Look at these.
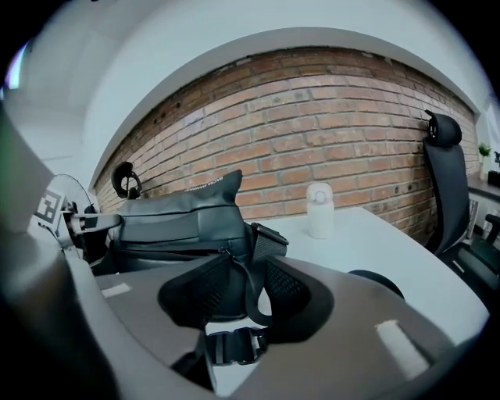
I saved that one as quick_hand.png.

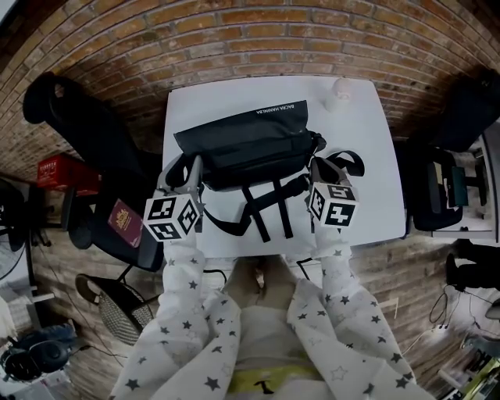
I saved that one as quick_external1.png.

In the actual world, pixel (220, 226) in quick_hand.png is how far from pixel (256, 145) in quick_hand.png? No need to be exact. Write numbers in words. Thirty-seven centimetres.
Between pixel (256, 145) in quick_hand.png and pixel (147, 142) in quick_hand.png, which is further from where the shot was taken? Pixel (147, 142) in quick_hand.png.
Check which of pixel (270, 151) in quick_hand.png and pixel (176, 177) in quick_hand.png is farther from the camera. Pixel (176, 177) in quick_hand.png.
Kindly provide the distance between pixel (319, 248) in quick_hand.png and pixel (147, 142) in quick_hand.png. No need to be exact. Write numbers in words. Ninety-five centimetres.
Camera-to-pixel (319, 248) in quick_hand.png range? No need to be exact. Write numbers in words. Twenty-four centimetres.
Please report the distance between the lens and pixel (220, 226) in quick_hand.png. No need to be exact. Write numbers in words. Thirteen centimetres.
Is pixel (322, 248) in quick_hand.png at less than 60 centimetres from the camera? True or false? True.
